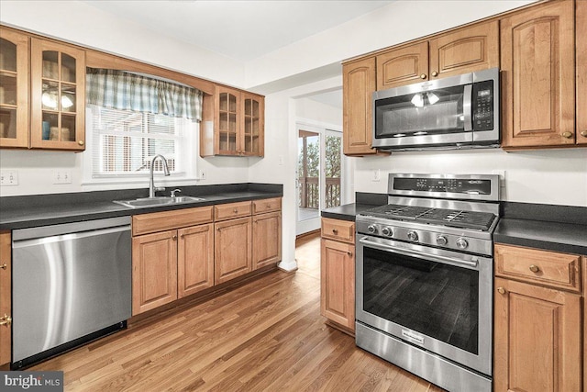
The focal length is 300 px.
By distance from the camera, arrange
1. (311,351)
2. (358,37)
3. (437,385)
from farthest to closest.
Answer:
(358,37) > (311,351) > (437,385)

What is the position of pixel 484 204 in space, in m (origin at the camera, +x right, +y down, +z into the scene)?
(1.35, 0.06, 2.12)

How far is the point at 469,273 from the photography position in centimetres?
167

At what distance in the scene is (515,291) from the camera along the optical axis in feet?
5.06

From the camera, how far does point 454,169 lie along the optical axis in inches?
91.3

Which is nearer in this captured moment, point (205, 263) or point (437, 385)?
point (437, 385)

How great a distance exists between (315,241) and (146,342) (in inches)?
134

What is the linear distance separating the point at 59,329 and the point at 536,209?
329 centimetres

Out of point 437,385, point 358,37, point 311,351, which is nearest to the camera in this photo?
point 437,385

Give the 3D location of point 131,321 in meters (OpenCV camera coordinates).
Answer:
(-1.34, 1.04, 2.48)

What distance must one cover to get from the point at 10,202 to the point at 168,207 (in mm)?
1112

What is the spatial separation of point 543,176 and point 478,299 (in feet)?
3.30

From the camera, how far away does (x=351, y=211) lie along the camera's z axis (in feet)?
7.85

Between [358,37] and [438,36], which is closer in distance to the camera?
[438,36]

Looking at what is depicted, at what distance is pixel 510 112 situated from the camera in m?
1.88

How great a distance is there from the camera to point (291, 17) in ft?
8.54

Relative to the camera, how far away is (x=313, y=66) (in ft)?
9.64

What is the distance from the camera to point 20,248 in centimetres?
186

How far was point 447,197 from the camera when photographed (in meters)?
2.27

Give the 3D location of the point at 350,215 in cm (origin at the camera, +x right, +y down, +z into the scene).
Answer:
(42, 14, 222)

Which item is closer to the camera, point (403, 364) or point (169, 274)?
point (403, 364)

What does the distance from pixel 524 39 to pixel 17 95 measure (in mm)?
3354

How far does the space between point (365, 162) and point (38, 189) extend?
2.78m
